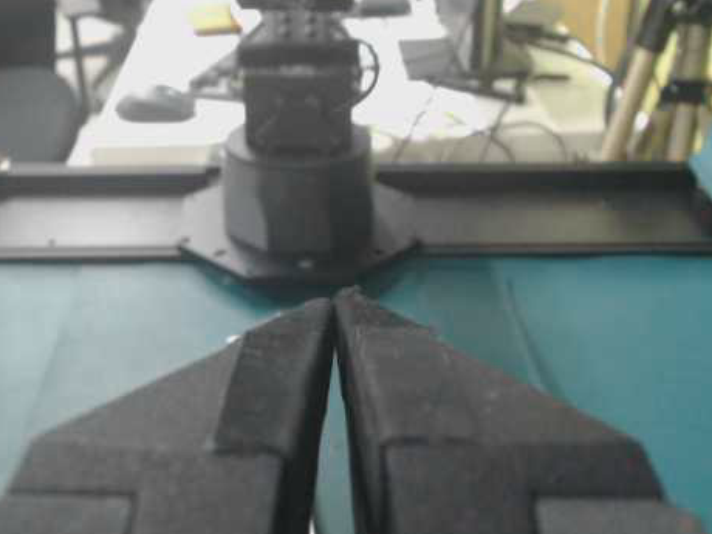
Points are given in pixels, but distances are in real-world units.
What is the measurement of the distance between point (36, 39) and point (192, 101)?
85.7 centimetres

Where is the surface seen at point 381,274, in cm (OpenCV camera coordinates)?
(2.0, 0.6, 78.1)

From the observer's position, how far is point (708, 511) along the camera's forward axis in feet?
1.851

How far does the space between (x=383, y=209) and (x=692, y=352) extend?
0.272 m

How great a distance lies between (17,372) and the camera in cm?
65.4

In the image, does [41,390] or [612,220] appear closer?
[41,390]

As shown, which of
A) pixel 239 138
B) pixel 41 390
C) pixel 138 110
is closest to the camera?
pixel 41 390

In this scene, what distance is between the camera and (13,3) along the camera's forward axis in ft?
6.021

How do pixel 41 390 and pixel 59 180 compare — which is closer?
pixel 41 390

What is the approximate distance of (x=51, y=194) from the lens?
2.946ft

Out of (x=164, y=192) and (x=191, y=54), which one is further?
(x=191, y=54)

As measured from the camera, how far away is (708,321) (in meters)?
0.741

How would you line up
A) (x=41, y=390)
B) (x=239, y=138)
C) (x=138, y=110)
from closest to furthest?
(x=41, y=390) < (x=239, y=138) < (x=138, y=110)

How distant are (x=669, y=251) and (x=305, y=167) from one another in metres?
0.306

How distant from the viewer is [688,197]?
3.011 ft

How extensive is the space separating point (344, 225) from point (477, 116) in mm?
542

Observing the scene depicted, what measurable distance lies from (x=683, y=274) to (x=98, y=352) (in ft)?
1.480

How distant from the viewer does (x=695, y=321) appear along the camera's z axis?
740 millimetres

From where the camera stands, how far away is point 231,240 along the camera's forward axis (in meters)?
0.788

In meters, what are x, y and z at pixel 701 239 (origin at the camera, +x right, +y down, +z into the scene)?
(0.283, -0.023, 0.844)

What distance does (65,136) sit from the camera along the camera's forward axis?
5.171 ft

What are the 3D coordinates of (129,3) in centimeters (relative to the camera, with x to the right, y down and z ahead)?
(-71.8, -83.4, 318.1)

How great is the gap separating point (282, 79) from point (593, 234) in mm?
300
